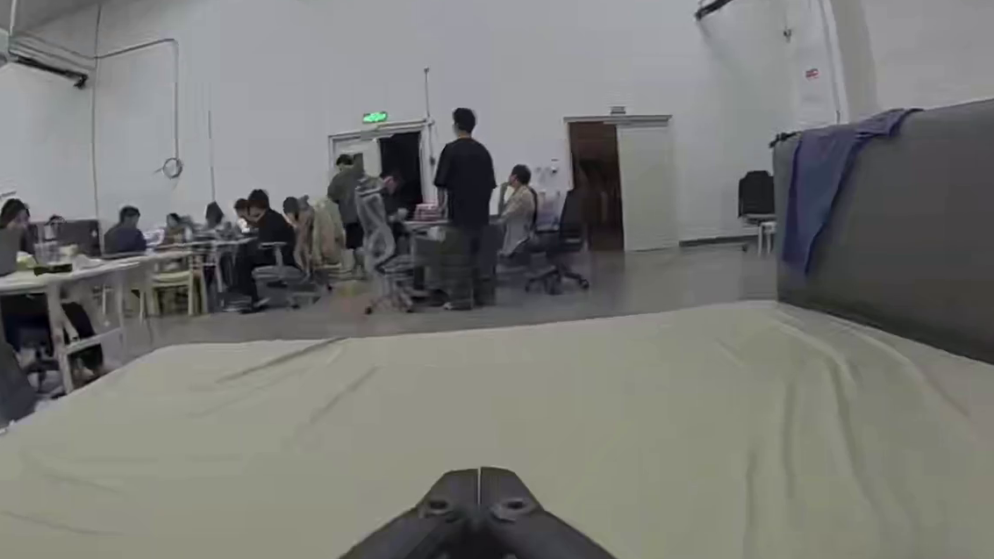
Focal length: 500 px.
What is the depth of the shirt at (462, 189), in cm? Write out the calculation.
Actual span ≈ 76.5 cm
Endpoints: (455, 225), (474, 139)
Span in pixels = √((474 − 455)² + (225 − 139)²) = 88 px
Depth = focal length × actual span / span in pixels = 500 × 76.5 / 88 = 434.7 cm
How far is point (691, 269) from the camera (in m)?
5.47
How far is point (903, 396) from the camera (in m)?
0.61
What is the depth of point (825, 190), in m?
1.11
